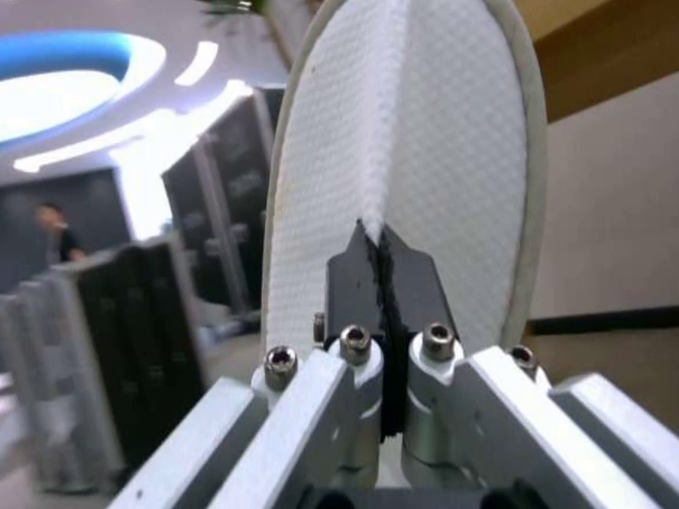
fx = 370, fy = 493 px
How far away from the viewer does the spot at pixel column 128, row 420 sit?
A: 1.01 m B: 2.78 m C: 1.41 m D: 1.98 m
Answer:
C
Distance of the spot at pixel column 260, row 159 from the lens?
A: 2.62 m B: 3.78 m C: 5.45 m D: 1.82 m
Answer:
A
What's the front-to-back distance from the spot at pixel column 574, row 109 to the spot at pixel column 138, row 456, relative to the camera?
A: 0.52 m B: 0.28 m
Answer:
A
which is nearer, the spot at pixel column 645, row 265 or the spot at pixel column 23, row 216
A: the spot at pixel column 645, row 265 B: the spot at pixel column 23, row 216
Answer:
A
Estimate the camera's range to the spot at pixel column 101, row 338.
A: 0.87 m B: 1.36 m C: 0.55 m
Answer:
B
